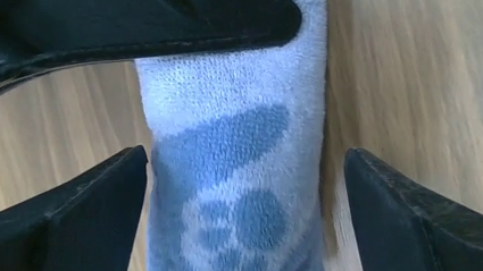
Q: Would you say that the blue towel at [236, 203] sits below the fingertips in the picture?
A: Yes.
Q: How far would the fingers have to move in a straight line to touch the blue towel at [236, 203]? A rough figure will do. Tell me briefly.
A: 2 cm from the fingertips.
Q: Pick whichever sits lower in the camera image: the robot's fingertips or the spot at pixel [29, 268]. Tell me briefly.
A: In the camera image, the spot at pixel [29, 268] appears lower than the robot's fingertips.
